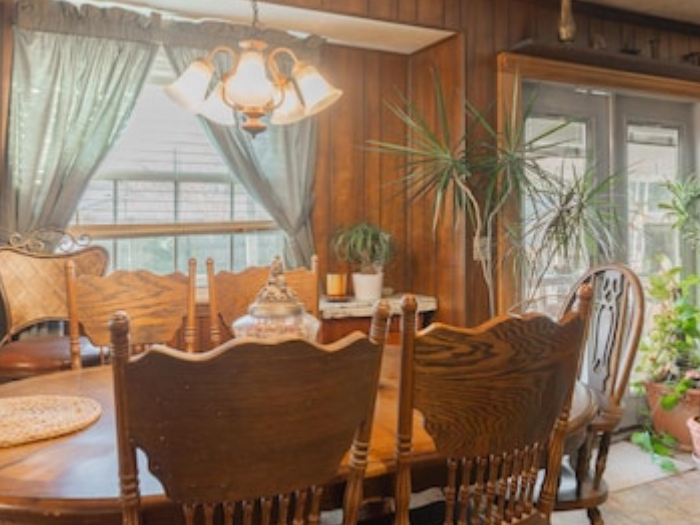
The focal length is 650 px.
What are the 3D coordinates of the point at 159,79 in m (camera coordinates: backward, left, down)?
(-3.51, 1.01, -0.97)

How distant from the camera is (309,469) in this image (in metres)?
1.13

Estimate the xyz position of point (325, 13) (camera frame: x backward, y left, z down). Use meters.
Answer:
(-3.29, 0.12, -1.24)

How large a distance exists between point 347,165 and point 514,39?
1.19 m

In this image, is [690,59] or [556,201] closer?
[556,201]

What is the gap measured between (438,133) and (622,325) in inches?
73.8

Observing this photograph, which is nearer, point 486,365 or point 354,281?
point 486,365

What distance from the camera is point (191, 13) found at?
11.0ft

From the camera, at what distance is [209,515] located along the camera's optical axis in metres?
1.08

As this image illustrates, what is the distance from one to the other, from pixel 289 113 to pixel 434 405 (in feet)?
4.28

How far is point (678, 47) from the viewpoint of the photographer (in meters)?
4.34

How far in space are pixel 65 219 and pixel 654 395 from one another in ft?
11.2

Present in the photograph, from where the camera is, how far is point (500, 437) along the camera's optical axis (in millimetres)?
1303

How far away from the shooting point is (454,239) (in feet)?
11.9

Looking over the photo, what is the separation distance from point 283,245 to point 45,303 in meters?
1.29

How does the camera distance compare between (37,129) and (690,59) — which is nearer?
(37,129)

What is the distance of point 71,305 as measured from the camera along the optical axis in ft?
7.27

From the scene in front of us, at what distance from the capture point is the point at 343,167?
12.7ft

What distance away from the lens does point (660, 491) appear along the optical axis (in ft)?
9.86

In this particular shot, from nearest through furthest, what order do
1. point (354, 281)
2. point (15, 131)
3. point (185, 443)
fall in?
point (185, 443)
point (15, 131)
point (354, 281)

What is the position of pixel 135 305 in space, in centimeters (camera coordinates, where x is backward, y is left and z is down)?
(-232, 76, 16)

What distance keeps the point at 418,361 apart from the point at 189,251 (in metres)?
2.62

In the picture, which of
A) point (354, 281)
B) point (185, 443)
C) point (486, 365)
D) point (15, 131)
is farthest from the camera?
point (354, 281)
